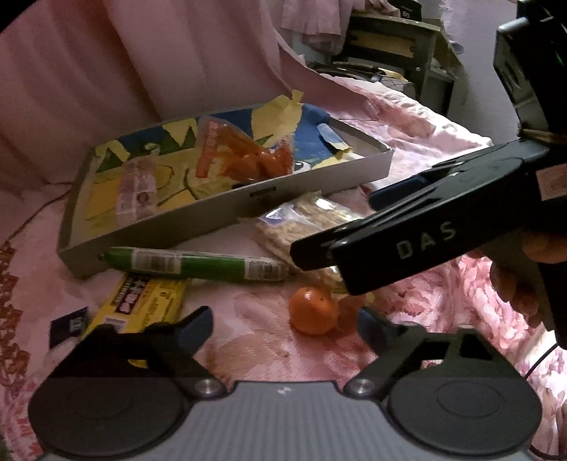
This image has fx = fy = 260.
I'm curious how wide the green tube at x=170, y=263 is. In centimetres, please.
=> It measures about 1.8 cm.
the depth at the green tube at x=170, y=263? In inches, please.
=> Looks like 6.6 in.
